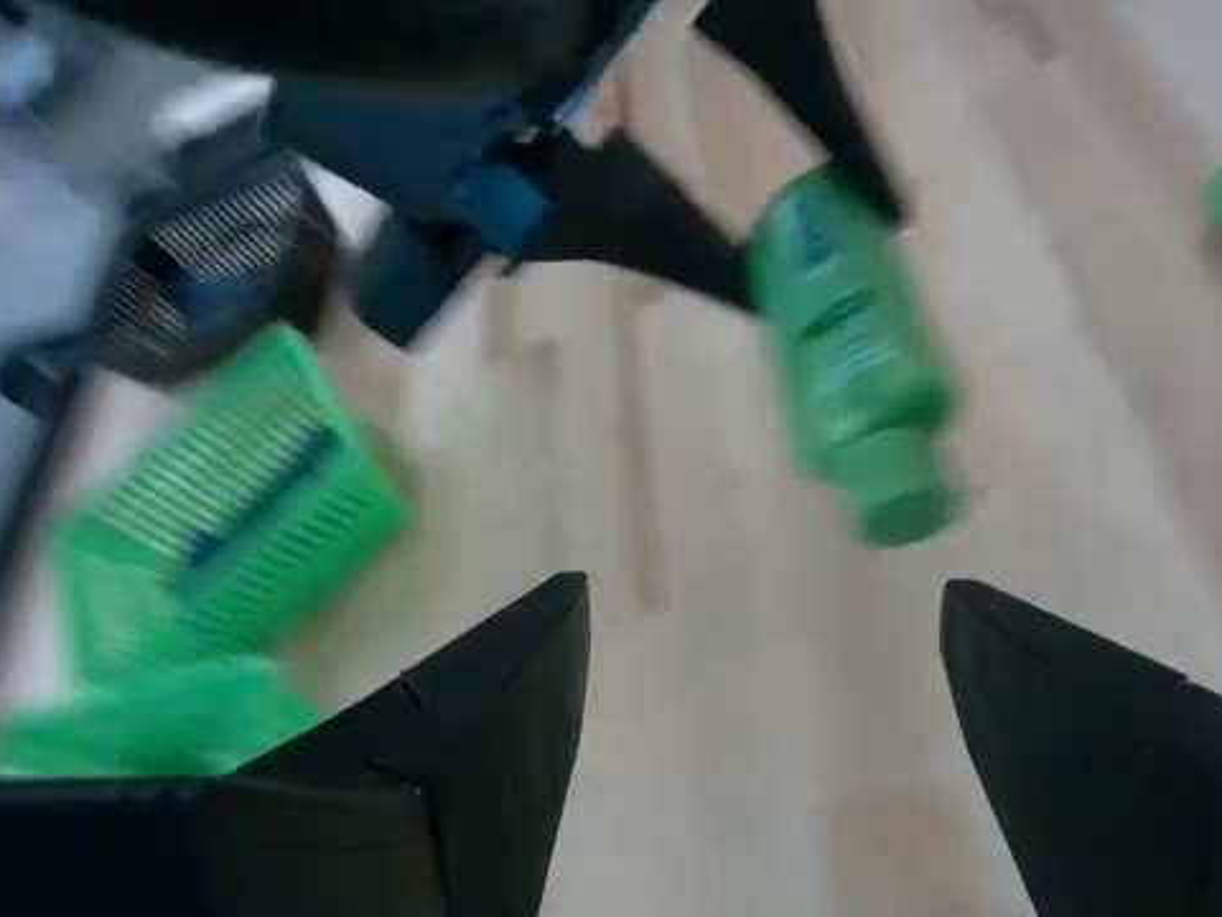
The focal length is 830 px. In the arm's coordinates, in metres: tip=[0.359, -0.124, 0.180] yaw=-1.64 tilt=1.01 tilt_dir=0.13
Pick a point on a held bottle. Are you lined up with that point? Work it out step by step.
Held bottle: at (851, 345)
Going straight down, the gripper lands at: (902, 861)
Error right in the picture ≈ 0.014 m, ignoring height (the point only appears left of the landing spot because of the viewpoint)
Error up in the picture ≈ 0.072 m
Picture right, in the arm's axes = (cos(yaw), sin(yaw)) = (cos(-1.64), sin(-1.64)) = (-0.069, -0.998)
Picture up, in the arm's axes = (-sin(yaw), cos(yaw)) = (0.998, -0.069)
Move = error right × picture right + error up × picture up = 0.014 × (-0.069, -0.998) + 0.072 × (0.998, -0.069) = (0.071, -0.019) m
New position = tip + move = (0.359, -0.124) + (0.071, -0.019) = (0.430, -0.143) m
Distance to move = √(0.071² + (-0.019)²) = 0.073 m
Lined up (within 0.02 m)? 0.073 ≥ 0.02, so no
